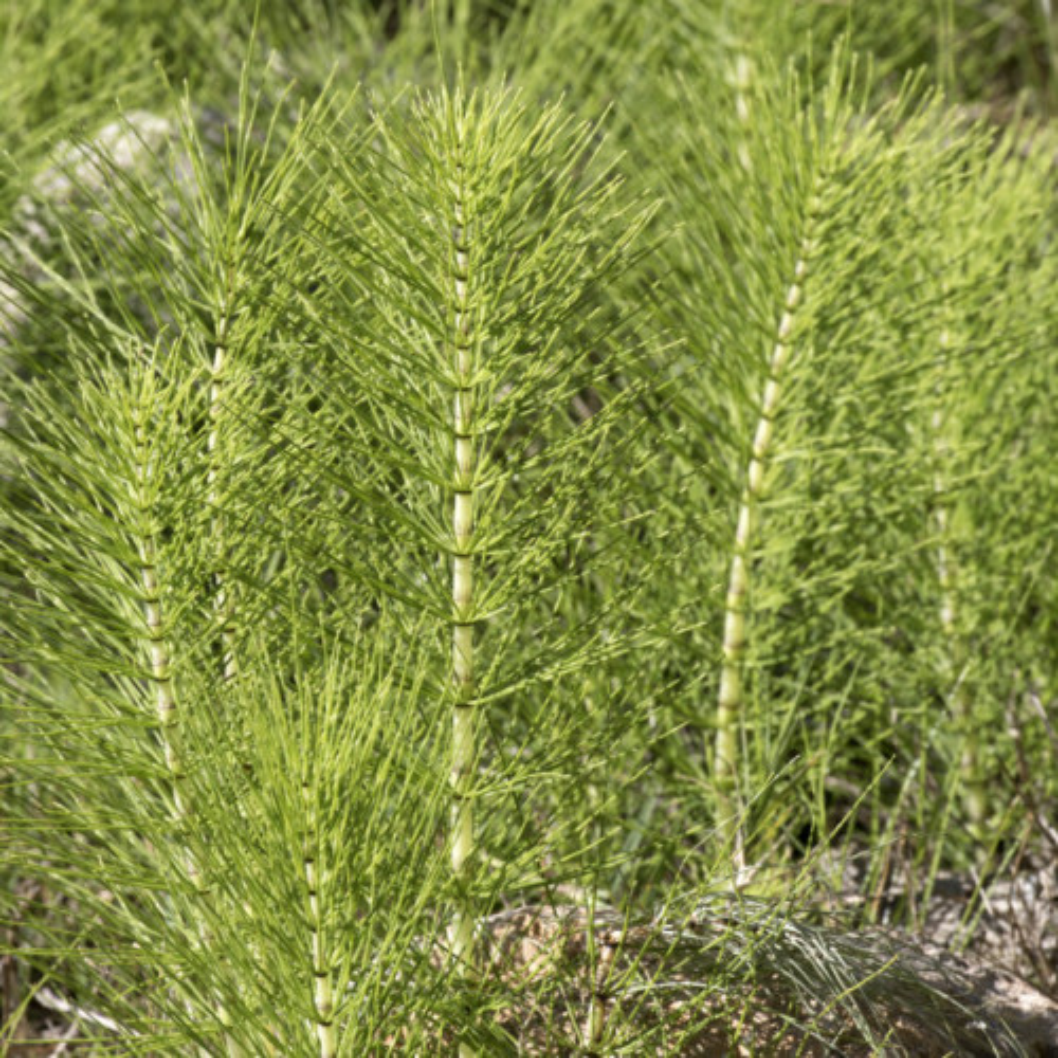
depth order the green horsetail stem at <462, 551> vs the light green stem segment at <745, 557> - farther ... light green stem segment
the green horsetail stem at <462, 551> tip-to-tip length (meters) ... 0.58
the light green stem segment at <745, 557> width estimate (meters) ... 0.01
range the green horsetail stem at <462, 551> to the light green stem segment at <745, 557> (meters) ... 0.43
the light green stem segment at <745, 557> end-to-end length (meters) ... 0.56
